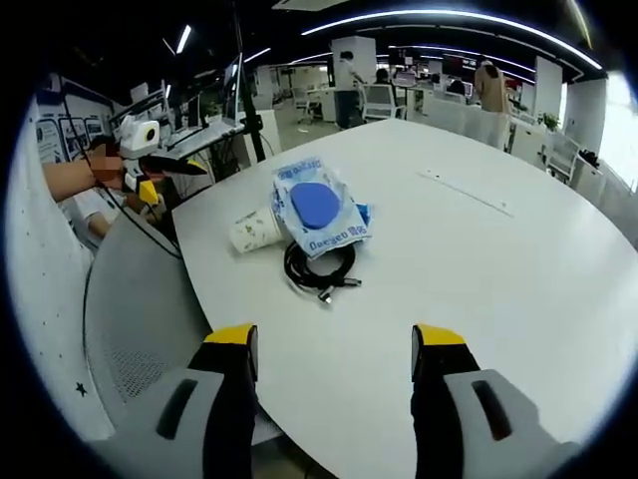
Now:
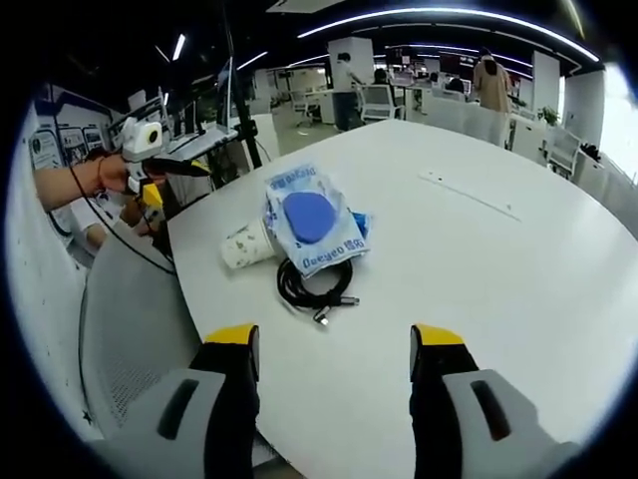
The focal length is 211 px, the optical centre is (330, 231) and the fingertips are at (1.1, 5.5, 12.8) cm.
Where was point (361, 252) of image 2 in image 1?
[364, 237]
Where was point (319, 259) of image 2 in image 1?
[325, 243]
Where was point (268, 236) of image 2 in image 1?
[276, 221]
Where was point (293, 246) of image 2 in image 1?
[300, 231]
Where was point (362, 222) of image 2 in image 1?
[364, 211]
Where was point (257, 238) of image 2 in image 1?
[266, 223]
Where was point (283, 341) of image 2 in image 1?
[288, 320]
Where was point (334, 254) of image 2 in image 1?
[338, 239]
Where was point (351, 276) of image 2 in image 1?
[354, 260]
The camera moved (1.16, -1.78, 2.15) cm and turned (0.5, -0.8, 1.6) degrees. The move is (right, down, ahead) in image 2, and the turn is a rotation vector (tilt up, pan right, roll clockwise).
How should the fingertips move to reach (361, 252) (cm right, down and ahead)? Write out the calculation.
Match in image 1: (364, 237)
Lens distortion: small
With the camera's turn undone = (364, 237) rotated by (-0.5, 0.8, -1.6) degrees = (367, 238)
Disparity in y = 238 − 252 = -14 px
Pixels from centre = 238 − 231 = 7 px
Depth = (focal length × move down − pixels from centre × move ahead) / disparity = (211 × (-1.78) − 7 × 2.15) / (-14) = (-375.58 − 15.05) / (-14) = -390.63 / (-14) = 27.9 cm
Right of the camera = (x − centre x) × depth / focal length = (361 − 330) × 27.9 / 211 = 4.1 cm
Down from the camera = (y − centre y) × depth / focal length = (252 − 231) × 27.9 / 211 = 2.8 cm
Offset = (right, down, depth) − fingertips = (4.1, 2.8, 27.9) − (1.1, 5.5, 12.8) = (3.0, -2.7, 15.1) cm
Between the fingers? no
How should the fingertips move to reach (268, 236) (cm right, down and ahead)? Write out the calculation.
Match in image 1: (276, 221)
Lens distortion: small
With the camera's turn undone = (276, 221) rotated by (-0.5, 0.8, -1.6) degrees = (279, 224)
Disparity in y = 224 − 236 = -12 px
Pixels from centre = 224 − 231 = -7 px
Depth = (focal length × move down − pixels from centre × move ahead) / disparity = (211 × (-1.78) − (-7) × 2.15) / (-12) = (-375.58 − (-15.05)) / (-12) = -360.53 / (-12) = 30.0 cm
Right of the camera ≈ -9.0 cm
Down from the camera ≈ 0.6 cm
Offset = (right, down, depth) − fingertips = (-9.0, 0.6, 30.0) − (1.1, 5.5, 12.8) = (-10.1, -4.9, 17.2) cm
Between the fingers? no
